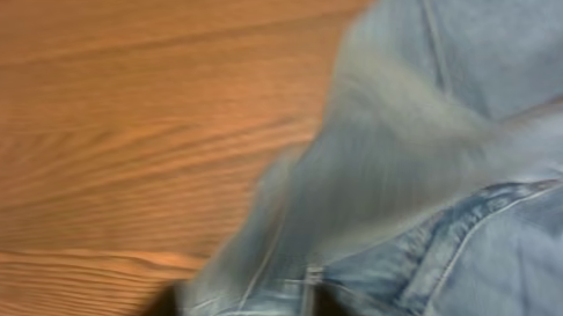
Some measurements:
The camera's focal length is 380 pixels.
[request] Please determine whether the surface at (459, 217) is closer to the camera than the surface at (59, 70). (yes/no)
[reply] Yes.
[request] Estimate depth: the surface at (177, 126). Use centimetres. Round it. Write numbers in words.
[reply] Thirty-five centimetres.
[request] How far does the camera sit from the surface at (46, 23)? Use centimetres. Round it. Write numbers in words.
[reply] Forty centimetres.
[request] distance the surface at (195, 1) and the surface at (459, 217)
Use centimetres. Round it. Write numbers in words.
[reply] Thirty-one centimetres.
